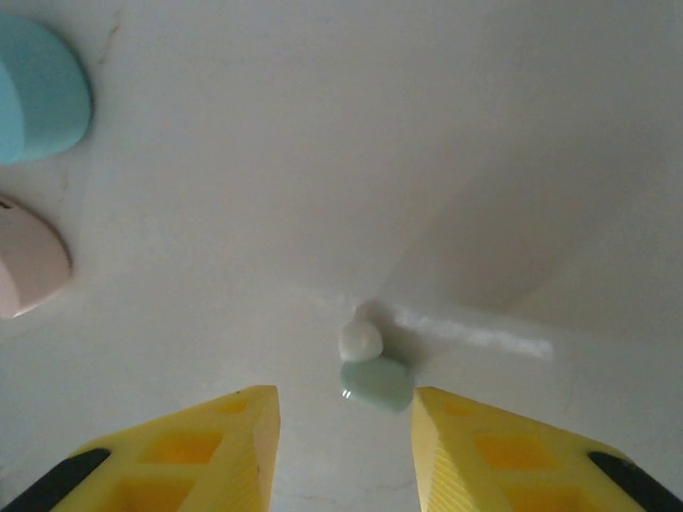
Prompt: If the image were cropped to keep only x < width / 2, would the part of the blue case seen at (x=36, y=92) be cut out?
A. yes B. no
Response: B

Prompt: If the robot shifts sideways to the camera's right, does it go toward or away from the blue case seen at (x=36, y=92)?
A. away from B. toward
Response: A

